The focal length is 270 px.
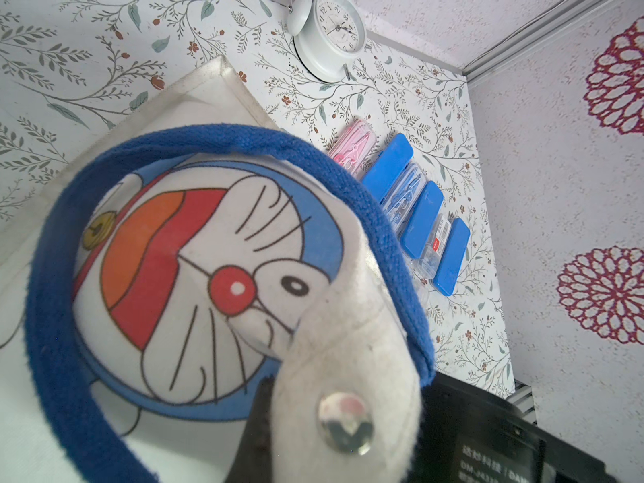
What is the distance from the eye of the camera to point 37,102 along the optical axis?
0.230 metres

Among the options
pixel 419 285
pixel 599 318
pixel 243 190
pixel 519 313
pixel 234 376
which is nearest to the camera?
pixel 234 376

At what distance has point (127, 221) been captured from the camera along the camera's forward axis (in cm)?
11.3

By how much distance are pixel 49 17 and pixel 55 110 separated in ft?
0.314

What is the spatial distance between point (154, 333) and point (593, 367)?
838 mm

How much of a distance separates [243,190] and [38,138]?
27.9 cm

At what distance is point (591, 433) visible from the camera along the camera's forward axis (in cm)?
64.4

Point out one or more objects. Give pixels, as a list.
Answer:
- snap button (345, 423)

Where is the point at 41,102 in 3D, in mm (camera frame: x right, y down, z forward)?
(-282, -132, 232)

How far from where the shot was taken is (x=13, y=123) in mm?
218

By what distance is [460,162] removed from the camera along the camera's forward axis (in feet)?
2.155

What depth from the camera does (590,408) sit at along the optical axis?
2.111 ft

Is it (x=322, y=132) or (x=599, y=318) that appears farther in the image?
(x=599, y=318)

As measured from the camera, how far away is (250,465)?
60 millimetres

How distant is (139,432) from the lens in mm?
100

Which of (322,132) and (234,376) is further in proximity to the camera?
(322,132)

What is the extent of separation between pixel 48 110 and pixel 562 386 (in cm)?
100.0

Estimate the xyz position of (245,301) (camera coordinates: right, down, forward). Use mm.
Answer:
(-29, 21, 96)
